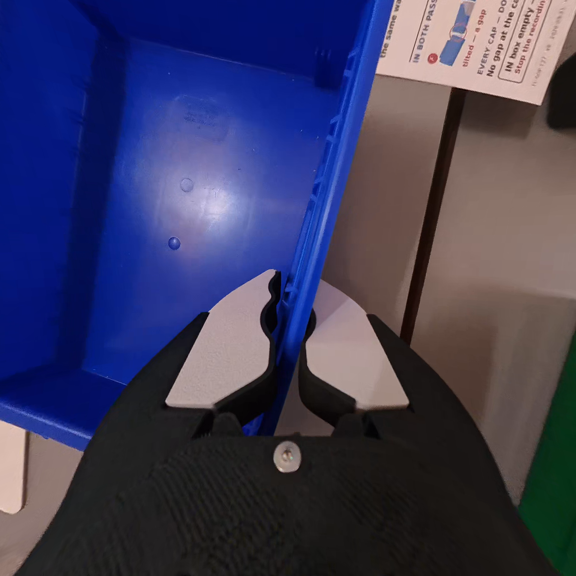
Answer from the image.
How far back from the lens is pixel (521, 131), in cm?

around 19.9 centimeters

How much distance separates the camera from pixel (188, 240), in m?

around 0.184 meters

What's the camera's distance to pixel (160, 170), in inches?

around 7.1 inches

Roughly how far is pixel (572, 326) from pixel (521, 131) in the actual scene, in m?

around 0.170 meters

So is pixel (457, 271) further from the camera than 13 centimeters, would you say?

yes

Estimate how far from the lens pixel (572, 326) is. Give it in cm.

around 20.7 centimeters

